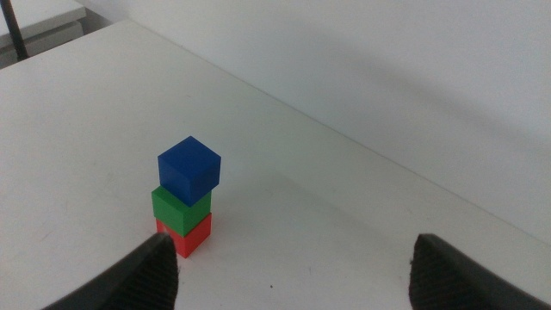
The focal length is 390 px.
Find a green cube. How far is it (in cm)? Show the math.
Pixel: (181, 216)
Edges: (153, 209), (206, 215)
Apparent size = √((206 − 153)² + (215 − 209)²) = 53 px
Physical size ≈ 6.5 cm
Depth = focal length × physical size ÷ apparent size = 390 × 6.5 ÷ 53 = 47.8 cm
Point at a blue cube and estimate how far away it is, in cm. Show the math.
Pixel: (188, 163)
Edges: (169, 149), (210, 190)
Apparent size = √((210 − 169)² + (190 − 149)²) = 58 px
Physical size ≈ 6.9 cm
Depth = focal length × physical size ÷ apparent size = 390 × 6.9 ÷ 58 = 46.4 cm
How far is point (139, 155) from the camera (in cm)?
62.4
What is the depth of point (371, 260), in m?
0.56
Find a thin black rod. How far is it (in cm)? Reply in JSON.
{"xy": [14, 34], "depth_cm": 78.2}
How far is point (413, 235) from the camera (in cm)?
60.9
